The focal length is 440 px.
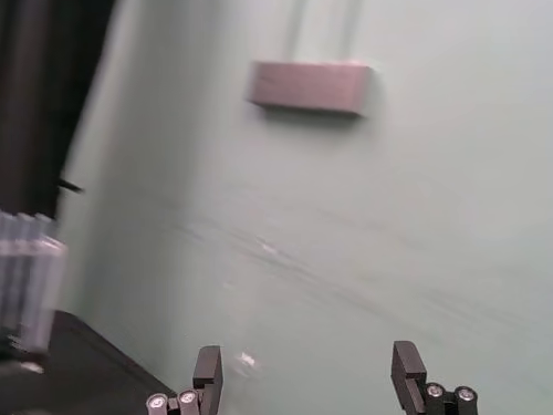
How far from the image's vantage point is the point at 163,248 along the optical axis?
140.2cm

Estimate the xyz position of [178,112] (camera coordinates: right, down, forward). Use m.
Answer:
(-0.317, -0.309, 1.414)

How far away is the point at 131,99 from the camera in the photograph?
5.522 feet

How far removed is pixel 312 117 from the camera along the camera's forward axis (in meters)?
0.990

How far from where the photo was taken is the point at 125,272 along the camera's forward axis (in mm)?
1570

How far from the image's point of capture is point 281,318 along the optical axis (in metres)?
0.999

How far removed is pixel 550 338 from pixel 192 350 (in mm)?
912

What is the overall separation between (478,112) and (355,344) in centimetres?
48.1

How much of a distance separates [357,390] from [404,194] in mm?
384

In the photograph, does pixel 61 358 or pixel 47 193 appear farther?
pixel 47 193

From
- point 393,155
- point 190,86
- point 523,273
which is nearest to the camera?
point 523,273

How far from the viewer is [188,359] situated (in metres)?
1.251

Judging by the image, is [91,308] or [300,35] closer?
[300,35]

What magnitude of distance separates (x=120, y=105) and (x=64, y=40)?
76.9 centimetres

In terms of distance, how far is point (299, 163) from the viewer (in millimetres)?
1006

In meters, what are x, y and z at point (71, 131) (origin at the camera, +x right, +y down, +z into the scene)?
(-0.474, -0.176, 1.006)

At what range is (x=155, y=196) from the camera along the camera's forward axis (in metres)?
1.467

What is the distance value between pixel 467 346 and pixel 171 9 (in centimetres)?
139.4

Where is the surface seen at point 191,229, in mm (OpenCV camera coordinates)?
(-251, 66, 1297)

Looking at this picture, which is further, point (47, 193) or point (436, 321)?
point (47, 193)

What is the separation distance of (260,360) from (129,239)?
76.1cm

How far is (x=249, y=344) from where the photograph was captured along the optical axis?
107.0 centimetres

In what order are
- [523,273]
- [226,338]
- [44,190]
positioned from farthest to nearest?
[226,338]
[44,190]
[523,273]
